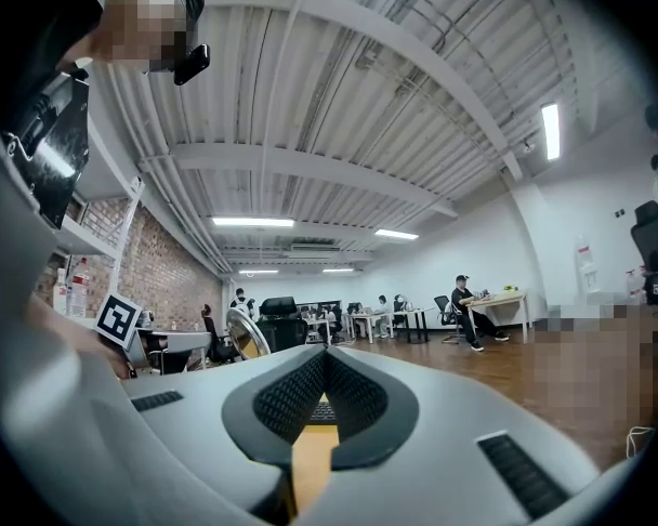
Can you tell if the spot at (x=435, y=196) is more than 500 cm away from the camera?
(A) Yes
(B) No
(B) No
At what distance from the camera does the spot at (x=303, y=336) appear?
(A) 229 cm
(B) 129 cm
(B) 129 cm
Relative to the camera, is the spot at (x=357, y=118) farther off than the spot at (x=225, y=264)?
(A) Yes
(B) No
(B) No
Can you see whether the spot at (x=261, y=204) or the spot at (x=343, y=191) is farther from the camera?
(A) the spot at (x=343, y=191)
(B) the spot at (x=261, y=204)
(A) the spot at (x=343, y=191)
Range to the spot at (x=383, y=327)?
(A) 406 cm
(B) 284 cm
(C) 580 cm
(A) 406 cm
How much distance lies between the spot at (x=261, y=204) and the spot at (x=225, y=264), point to point?
(A) 69 cm
(B) 135 cm
(C) 264 cm
(D) 35 cm
(C) 264 cm
